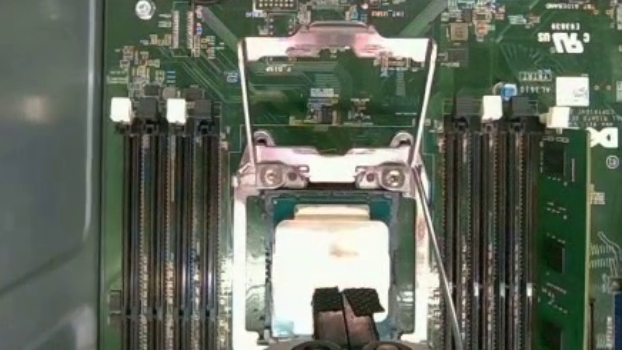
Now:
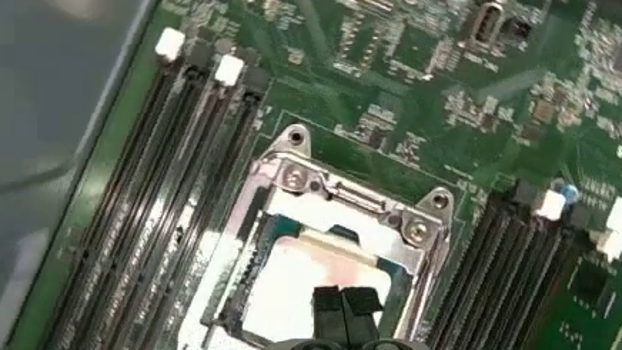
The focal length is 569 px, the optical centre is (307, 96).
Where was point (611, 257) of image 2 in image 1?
[561, 129]
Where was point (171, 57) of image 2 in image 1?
[127, 120]
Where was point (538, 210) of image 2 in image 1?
[483, 116]
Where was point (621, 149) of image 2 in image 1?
[541, 35]
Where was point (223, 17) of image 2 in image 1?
[159, 71]
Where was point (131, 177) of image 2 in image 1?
[140, 233]
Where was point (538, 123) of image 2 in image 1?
[458, 44]
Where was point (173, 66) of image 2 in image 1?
[132, 127]
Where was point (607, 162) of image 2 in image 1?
[533, 51]
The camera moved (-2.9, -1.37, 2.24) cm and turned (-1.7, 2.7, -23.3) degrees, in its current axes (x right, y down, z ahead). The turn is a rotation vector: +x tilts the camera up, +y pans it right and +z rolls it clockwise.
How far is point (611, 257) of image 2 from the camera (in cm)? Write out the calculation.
Match in image 1: (561, 129)
Lens distortion: small
With the camera's turn undone = (561, 129) rotated by (1.7, -2.7, 23.3) degrees = (500, 202)
Shift in x = 500 − 611 = -111 px
Pixels from centre = 500 − 307 = 193 px
Depth = (focal length × move right − pixels from centre × move ahead) ÷ shift = (569 × (-2.9) − 193 × 2.24) ÷ (-111) = (-1650.1 − 432.32) ÷ (-111) = -2082.42 ÷ (-111) = 18.8 cm
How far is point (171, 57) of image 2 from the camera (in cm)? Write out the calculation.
Match in image 1: (127, 120)
Lens distortion: small
With the camera's turn undone = (127, 120) rotated by (1.7, -2.7, 23.3) degrees = (106, 24)
Shift in x = 106 − 171 = -65 px
Pixels from centre = 106 − 307 = -201 px
Depth = (focal length × move right − pixels from centre × move ahead) ÷ shift = (569 × (-2.9) − (-201) × 2.24) ÷ (-65) = (-1650.1 − (-450.24)) ÷ (-65) = -1199.86 ÷ (-65) = 18.5 cm
